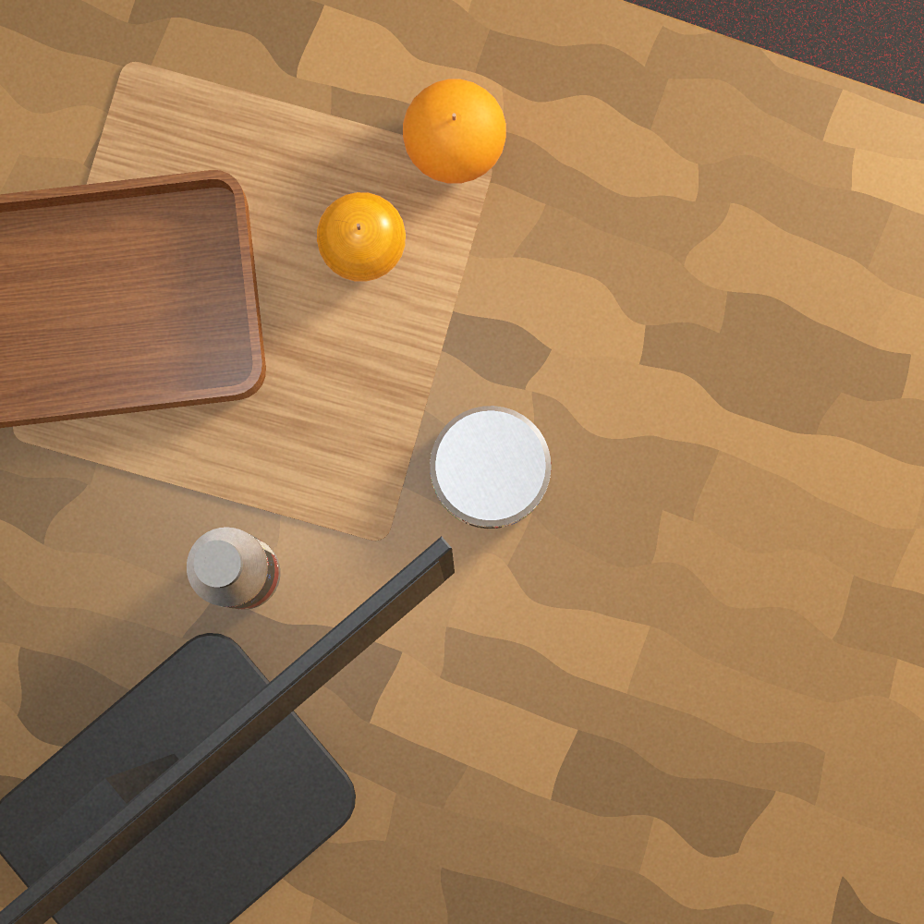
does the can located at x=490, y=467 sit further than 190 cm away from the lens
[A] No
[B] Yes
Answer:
[A]
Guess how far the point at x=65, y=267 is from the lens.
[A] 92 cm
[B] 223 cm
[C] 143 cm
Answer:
[C]
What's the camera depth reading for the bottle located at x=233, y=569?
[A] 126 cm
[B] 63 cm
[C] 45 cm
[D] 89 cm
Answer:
[A]
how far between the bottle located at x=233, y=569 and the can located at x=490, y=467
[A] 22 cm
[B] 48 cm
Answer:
[A]
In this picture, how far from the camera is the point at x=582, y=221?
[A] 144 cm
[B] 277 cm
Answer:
[A]
